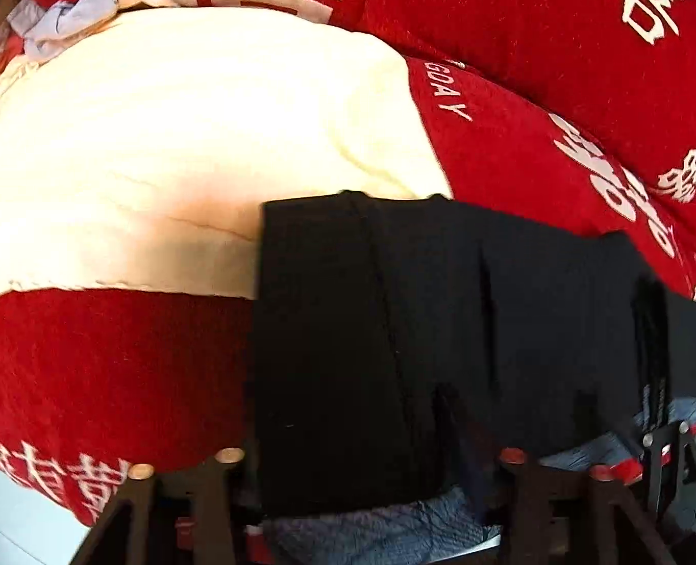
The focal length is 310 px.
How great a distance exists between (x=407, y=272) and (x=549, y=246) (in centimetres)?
12.5

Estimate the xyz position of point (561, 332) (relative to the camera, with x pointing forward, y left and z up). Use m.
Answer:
(0.165, -0.135, -0.029)

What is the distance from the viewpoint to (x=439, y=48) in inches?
12.23

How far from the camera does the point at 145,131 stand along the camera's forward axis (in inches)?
6.65

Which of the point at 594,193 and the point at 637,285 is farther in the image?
the point at 594,193

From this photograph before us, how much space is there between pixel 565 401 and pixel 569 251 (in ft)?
0.367

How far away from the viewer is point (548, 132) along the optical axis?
0.319 metres

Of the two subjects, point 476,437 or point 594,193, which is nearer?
point 476,437

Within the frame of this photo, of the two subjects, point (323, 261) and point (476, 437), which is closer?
point (476, 437)

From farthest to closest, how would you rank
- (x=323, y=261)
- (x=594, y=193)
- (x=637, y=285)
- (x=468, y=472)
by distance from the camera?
1. (x=594, y=193)
2. (x=637, y=285)
3. (x=323, y=261)
4. (x=468, y=472)

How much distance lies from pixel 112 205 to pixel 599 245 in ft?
1.202

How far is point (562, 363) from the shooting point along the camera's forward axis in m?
0.158

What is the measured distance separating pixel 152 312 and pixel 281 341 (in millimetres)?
84

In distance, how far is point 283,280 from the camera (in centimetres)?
12.9

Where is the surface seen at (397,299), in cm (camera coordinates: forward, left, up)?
(13.1, -2.1, -0.7)

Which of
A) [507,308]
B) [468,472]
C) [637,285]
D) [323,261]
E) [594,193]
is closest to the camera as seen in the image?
[468,472]

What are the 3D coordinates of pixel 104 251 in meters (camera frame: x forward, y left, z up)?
(0.141, 0.140, 0.022)

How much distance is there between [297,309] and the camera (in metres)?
0.123

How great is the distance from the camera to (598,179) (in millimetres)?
312

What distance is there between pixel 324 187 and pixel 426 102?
6.67 inches

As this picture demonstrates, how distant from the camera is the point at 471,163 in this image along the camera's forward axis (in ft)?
0.778

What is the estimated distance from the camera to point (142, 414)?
5.07 inches

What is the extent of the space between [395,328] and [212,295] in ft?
0.318
